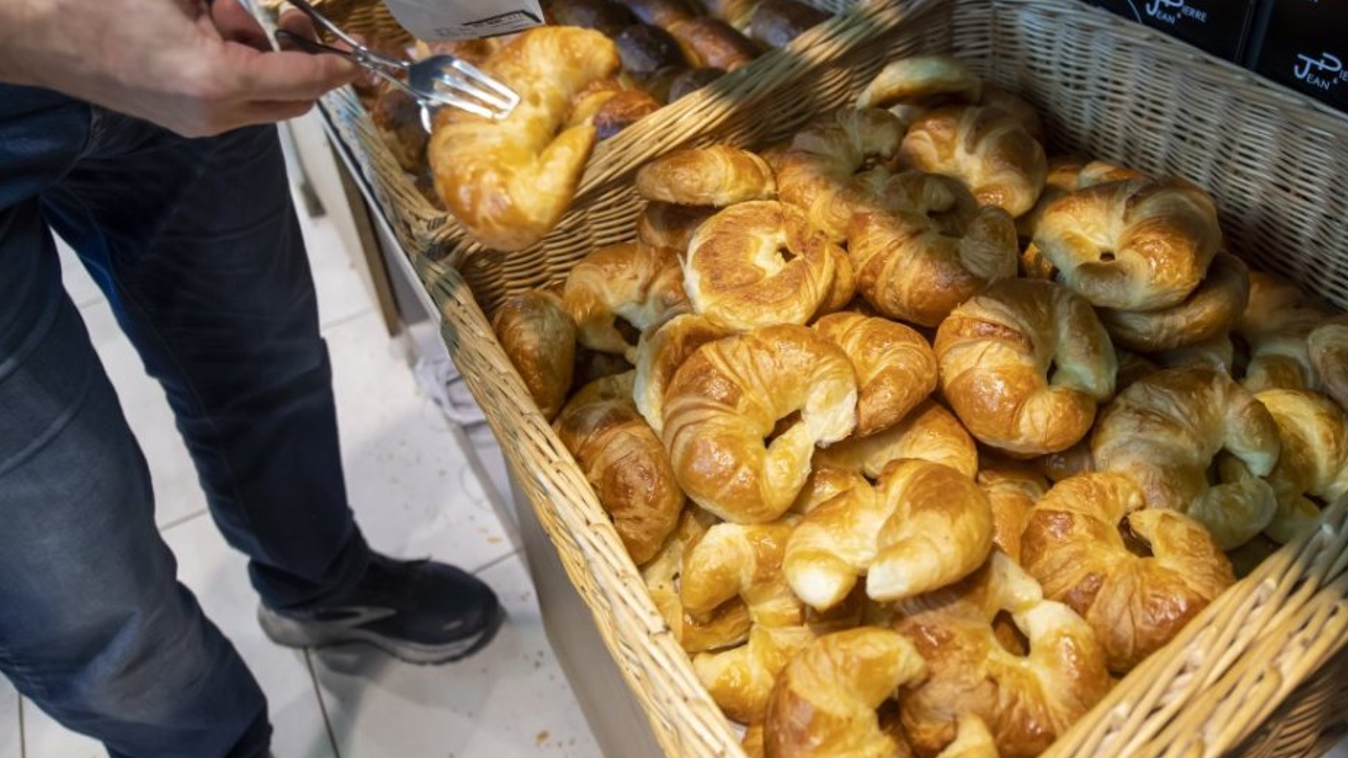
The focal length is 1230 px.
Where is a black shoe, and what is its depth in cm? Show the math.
Pixel: (398, 613)
Edge pixels: (258, 623), (500, 605)
Apparent span = √((500 - 258)² + (623 - 605)²) = 243 px
Actual span ≈ 22.0 cm
Distance = focal length · actual span / apparent span = 1230 · 22.0 / 243 = 111.4 cm
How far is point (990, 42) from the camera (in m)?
0.97
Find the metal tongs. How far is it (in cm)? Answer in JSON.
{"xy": [389, 69], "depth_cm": 65.3}
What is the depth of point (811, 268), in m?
0.74
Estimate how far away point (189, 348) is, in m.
0.89
